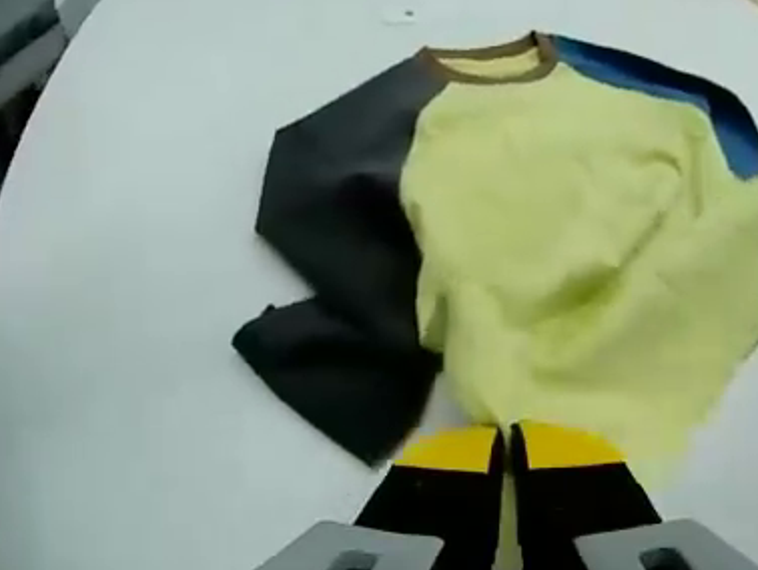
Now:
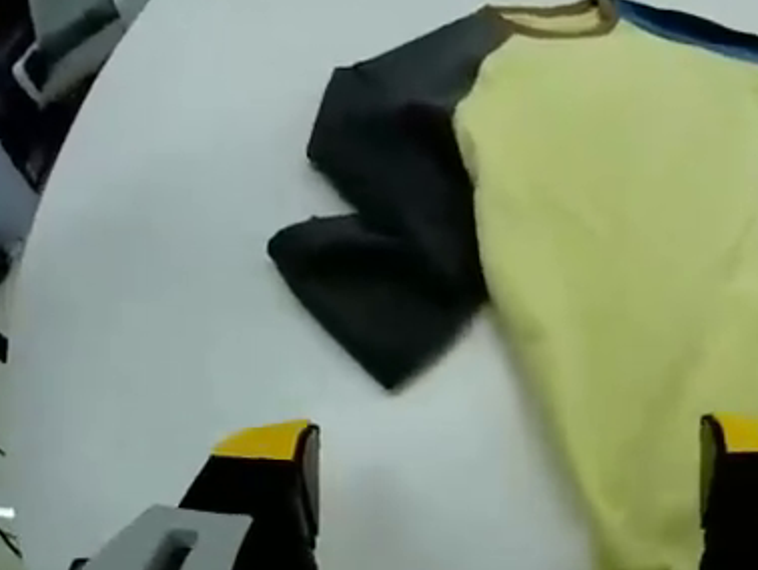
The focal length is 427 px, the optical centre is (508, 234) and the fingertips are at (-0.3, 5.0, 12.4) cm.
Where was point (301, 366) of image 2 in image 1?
[281, 456]
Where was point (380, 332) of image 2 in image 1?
[350, 423]
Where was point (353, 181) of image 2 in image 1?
[304, 259]
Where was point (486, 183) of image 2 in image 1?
[429, 250]
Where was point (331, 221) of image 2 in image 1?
[289, 309]
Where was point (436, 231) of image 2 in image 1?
[387, 310]
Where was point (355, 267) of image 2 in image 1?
[320, 357]
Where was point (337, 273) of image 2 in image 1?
[305, 365]
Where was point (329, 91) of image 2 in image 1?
[273, 156]
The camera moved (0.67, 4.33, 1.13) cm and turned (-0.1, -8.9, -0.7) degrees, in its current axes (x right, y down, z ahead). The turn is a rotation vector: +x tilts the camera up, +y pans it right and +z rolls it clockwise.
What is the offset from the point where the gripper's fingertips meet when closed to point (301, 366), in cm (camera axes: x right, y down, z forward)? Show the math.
Match in image 1: (281, 456)
Lens distortion: too large to triangulate
Depth ≈ 16.3 cm
Right of the camera ≈ -9.0 cm
Down from the camera ≈ 5.7 cm
From the fingertips = (right, down, depth) − fingertips = (-9.0, 5.7, 16.3) − (-0.3, 5.0, 12.4) = (-8.7, 0.7, 3.9) cm
Is that point where the fingertips would close? no
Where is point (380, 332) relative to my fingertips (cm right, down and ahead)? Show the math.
Match in image 1: (350, 423)
Lens distortion: too large to triangulate
Depth ≈ 16.9 cm
Right of the camera ≈ -5.4 cm
Down from the camera ≈ 4.1 cm
From the fingertips = (right, down, depth) − fingertips = (-5.4, 4.1, 16.9) − (-0.3, 5.0, 12.4) = (-5.1, -0.9, 4.5) cm
Is that point where the fingertips would close? no
